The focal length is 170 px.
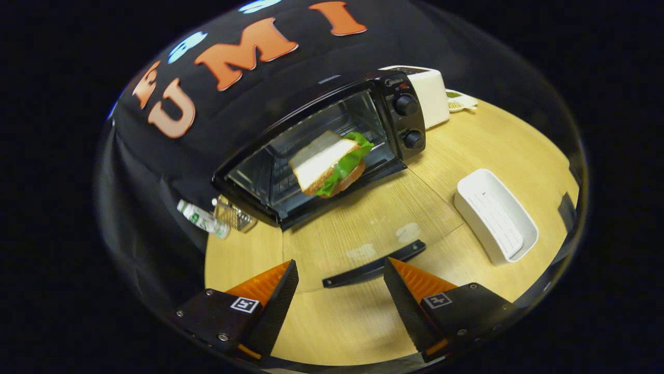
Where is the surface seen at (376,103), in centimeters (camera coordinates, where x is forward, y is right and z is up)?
(19.2, 5.3, 13.7)

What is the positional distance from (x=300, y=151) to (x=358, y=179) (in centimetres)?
11.8

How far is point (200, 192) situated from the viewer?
0.759 meters

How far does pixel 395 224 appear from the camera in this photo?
246mm

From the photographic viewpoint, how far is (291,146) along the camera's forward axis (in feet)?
1.344

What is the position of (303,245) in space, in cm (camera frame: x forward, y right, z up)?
(28.6, -5.9, -10.6)

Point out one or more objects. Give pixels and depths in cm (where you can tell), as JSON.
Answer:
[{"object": "black toaster oven", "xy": [386, 85], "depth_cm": 16.6}, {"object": "clear container", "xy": [233, 214]}, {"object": "white empty tray", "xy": [495, 215]}, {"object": "small bottle", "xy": [202, 218], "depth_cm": 36.0}, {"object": "white appliance", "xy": [430, 93], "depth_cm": 24.0}]

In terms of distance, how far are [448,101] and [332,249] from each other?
54.7 cm

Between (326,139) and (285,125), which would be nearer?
(285,125)

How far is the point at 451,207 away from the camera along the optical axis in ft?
0.722

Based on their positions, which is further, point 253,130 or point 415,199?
point 253,130

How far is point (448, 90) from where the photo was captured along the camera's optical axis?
365 mm

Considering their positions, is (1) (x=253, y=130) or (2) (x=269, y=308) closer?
(2) (x=269, y=308)

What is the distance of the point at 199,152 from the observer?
595 millimetres

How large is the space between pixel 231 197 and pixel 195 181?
0.785m

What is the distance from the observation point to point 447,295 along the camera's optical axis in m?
0.061

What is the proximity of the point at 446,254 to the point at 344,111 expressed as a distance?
1.380ft

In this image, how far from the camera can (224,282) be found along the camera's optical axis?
298mm
